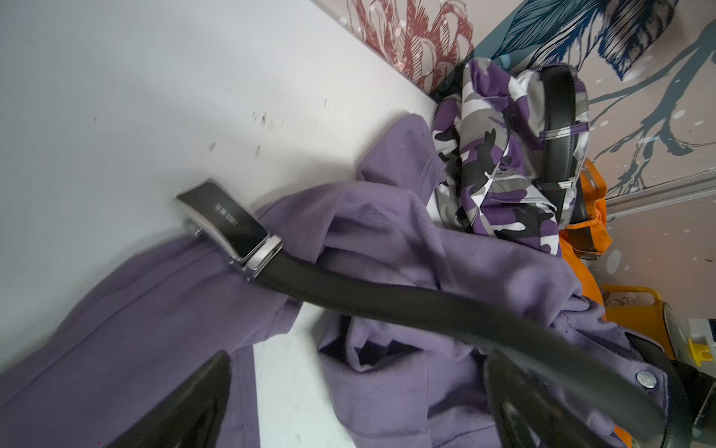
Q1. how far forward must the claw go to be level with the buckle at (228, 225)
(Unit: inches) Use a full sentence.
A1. Looking down the gripper's axis, the fingertips are behind the buckle at (228, 225) by 3.7 in.

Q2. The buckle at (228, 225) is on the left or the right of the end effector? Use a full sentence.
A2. The buckle at (228, 225) is positioned to the gripper's left.

